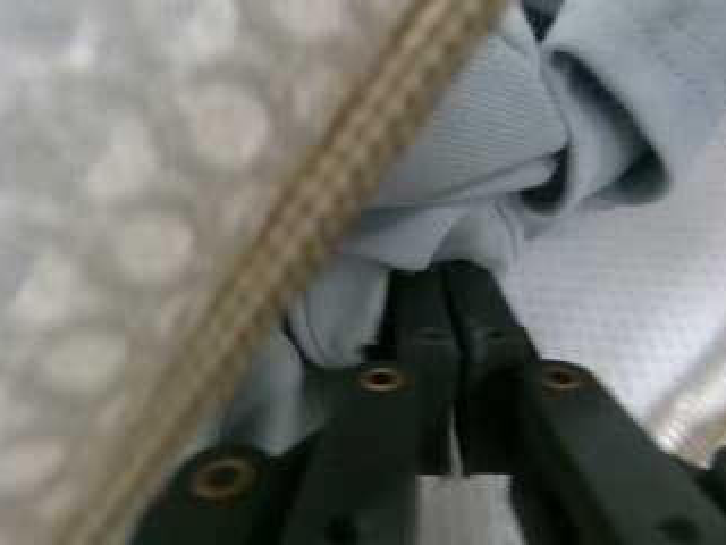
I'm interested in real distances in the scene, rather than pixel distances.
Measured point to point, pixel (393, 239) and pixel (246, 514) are 2.1 inches apart.
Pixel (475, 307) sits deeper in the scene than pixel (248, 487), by 1.1 inches.
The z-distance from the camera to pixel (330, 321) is 3.7 inches.
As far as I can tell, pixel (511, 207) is 4.2 inches from the camera.
